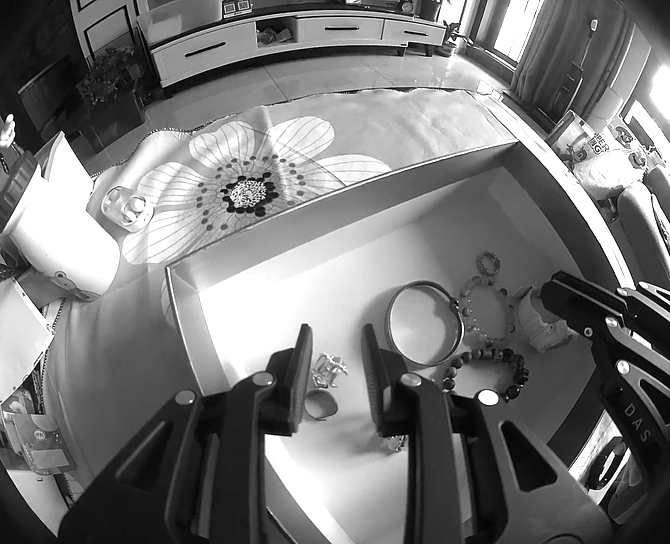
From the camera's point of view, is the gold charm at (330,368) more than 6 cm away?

Yes

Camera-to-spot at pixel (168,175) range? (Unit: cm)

22

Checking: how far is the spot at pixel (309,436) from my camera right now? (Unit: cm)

13

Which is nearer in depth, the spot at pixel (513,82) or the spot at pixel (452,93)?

spot at pixel (452,93)

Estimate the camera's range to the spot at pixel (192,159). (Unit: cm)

23

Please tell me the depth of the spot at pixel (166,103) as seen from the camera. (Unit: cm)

104

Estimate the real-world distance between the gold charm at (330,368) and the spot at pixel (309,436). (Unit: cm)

5

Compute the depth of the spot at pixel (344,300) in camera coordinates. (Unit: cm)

17

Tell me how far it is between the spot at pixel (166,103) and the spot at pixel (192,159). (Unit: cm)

144

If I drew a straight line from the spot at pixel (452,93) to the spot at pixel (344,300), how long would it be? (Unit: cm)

41

